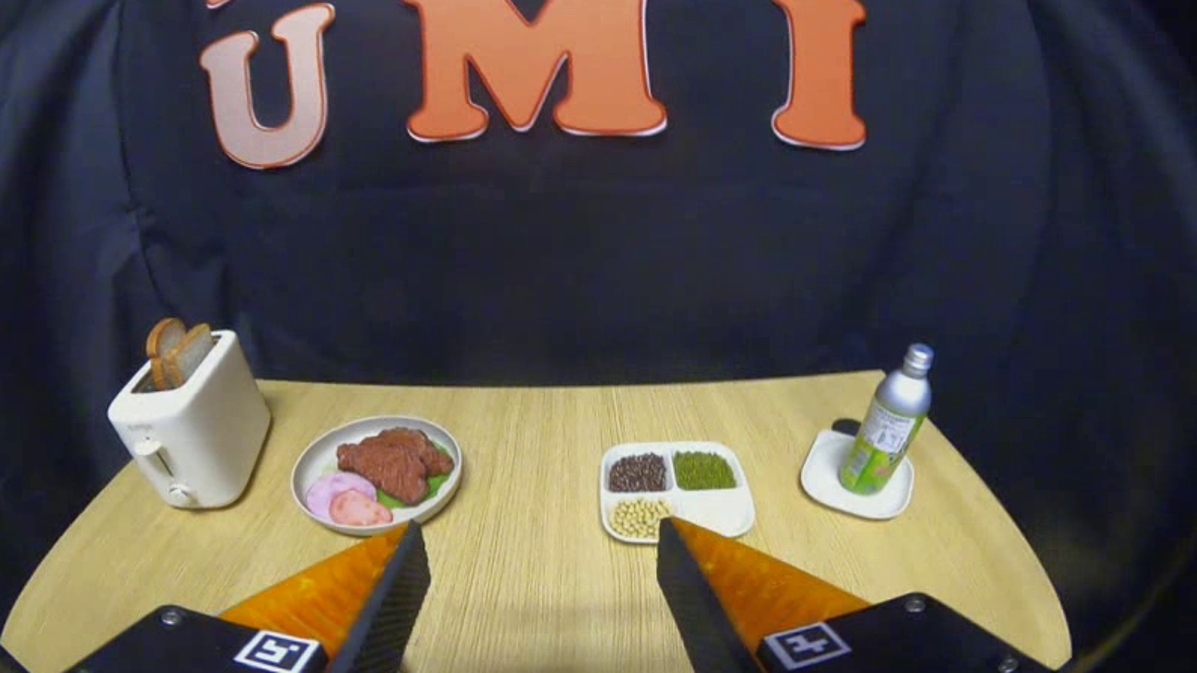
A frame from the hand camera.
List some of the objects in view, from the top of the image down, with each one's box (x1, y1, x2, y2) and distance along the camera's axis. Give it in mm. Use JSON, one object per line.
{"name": "orange letter", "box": [200, 3, 336, 169], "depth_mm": 677}
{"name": "white toaster", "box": [108, 331, 271, 509], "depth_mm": 418}
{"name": "silver green bottle", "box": [839, 343, 934, 495], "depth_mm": 368}
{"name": "white divided plate", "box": [291, 416, 464, 536], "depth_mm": 552}
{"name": "white divided plate", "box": [800, 429, 914, 519], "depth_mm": 465}
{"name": "brown meat", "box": [337, 438, 428, 506], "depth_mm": 518}
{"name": "white divided plate", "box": [598, 441, 756, 544], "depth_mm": 433}

